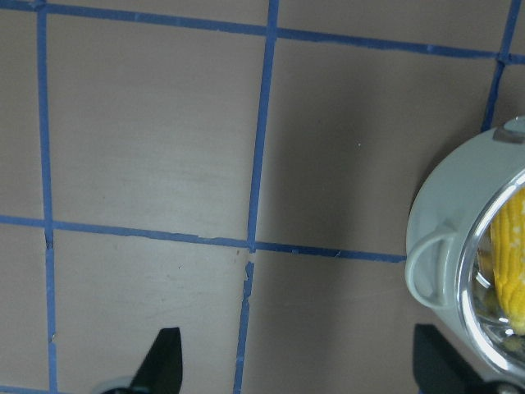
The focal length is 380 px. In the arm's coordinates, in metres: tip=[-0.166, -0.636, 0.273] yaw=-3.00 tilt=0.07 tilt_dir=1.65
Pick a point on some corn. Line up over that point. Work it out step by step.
Corn: pixel (507, 226)
Going straight down, the gripper lands at: (277, 204)
Offset right in the image ≈ 0.212 m
Offset up in the image ≈ -0.008 m
Image right, in the arm's axes = (cos(yaw), sin(yaw)) = (cos(-3.00), sin(-3.00)) = (-0.990, -0.141)
Image up, in the arm's axes = (-sin(yaw), cos(yaw)) = (0.141, -0.990)
Move = offset right × image right + offset up × image up = 0.212 × (-0.990, -0.141) + (-0.008) × (0.141, -0.990) = (-0.211, -0.022) m
New position = tip + move = (-0.166, -0.636) + (-0.211, -0.022) = (-0.377, -0.658) m
Distance to move = √((-0.211)² + (-0.022)²) = 0.212 m
Already lined up (within 0.02 m)? 0.212 ≥ 0.02, so no
